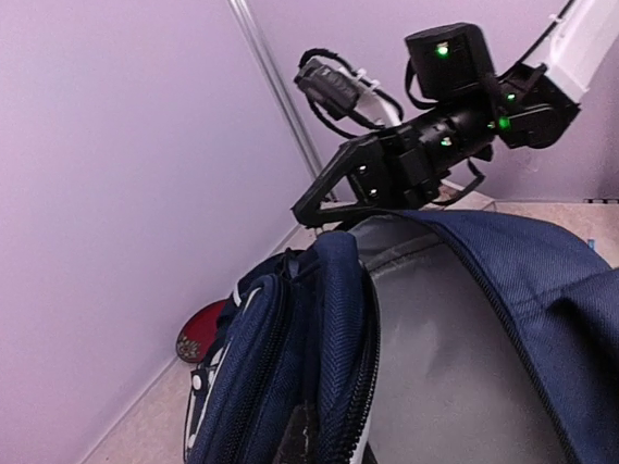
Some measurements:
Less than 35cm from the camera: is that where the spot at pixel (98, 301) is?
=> no
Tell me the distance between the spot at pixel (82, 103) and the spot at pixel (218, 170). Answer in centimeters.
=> 31.2cm
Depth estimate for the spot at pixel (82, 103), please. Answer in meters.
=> 0.557m
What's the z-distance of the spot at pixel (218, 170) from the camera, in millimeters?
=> 777mm
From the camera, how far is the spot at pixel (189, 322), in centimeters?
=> 72.4cm
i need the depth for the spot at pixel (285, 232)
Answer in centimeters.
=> 92.3cm
